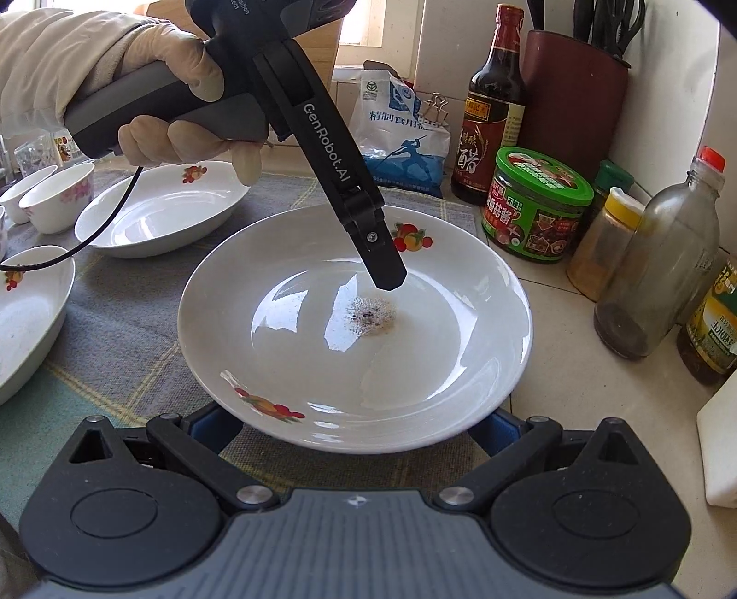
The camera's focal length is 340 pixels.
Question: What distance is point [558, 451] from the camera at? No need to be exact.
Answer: 7 cm

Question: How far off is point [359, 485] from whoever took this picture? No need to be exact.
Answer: 14 cm

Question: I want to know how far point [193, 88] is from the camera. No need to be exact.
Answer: 12 cm

